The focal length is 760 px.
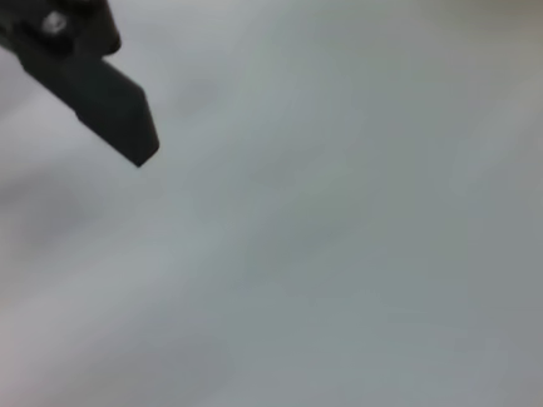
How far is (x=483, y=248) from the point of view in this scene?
8.79 inches

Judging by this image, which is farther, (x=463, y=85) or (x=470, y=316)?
(x=463, y=85)

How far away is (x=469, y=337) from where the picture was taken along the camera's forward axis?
21.3 centimetres

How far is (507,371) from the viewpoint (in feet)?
0.679

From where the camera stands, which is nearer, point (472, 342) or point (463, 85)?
point (472, 342)

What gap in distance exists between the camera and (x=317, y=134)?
0.826 ft

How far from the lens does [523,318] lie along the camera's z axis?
21.2cm

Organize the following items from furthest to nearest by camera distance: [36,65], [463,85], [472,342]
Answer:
[463,85] > [472,342] > [36,65]

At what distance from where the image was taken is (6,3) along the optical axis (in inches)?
6.40

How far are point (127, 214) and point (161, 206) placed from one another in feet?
0.038

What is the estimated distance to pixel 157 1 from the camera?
29.1 cm

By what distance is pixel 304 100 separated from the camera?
25.8 centimetres

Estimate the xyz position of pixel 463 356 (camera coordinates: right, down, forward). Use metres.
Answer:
(0.054, 0.043, 0.211)

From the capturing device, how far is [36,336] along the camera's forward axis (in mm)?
241

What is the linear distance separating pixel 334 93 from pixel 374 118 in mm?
17

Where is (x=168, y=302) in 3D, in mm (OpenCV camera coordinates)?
(-32, 31, 237)

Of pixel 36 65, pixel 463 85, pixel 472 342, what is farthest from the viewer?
pixel 463 85

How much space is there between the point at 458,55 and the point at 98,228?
0.133 metres

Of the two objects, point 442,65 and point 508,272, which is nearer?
point 508,272

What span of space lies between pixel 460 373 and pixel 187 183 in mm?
107

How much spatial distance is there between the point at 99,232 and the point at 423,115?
112 millimetres

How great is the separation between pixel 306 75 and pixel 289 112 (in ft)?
0.051

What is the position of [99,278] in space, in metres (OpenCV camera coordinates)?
(-0.054, 0.024, 0.245)
